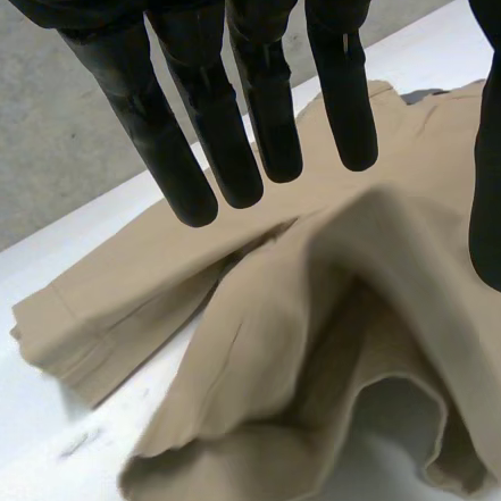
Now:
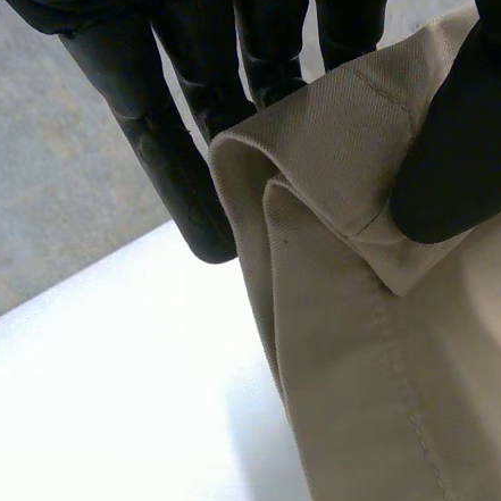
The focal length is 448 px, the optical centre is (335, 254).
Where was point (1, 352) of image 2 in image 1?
out of view
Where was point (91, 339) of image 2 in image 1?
[17, 290]
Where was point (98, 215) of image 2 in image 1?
[22, 199]
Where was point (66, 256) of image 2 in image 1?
out of view
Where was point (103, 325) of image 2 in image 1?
[27, 280]
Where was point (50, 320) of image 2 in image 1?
out of view
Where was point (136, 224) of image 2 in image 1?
[58, 206]
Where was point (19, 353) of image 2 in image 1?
out of view
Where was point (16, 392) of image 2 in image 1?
out of view
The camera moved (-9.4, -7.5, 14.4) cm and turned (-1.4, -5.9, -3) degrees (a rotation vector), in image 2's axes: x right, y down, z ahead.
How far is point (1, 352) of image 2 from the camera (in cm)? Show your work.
Match in image 1: out of view, so can't triangulate
Depth ≈ 50.2 cm
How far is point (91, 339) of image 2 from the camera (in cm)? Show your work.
Match in image 1: (17, 290)
Lens distortion: small
Corrected for the turn = (17, 290) rotated by (1.4, 5.9, 3) degrees = (81, 263)
Parallax in y = 263 − 339 = -76 px
Pixels from centre = 263 − 254 = 9 px
Depth = (focal length × move down − pixels from centre × move ahead) ÷ parallax = (448 × (-7.5) − 9 × 14.4) ÷ (-76) = (-3360 − 129.6) ÷ (-76) = -3489.6 ÷ (-76) = 45.9 cm
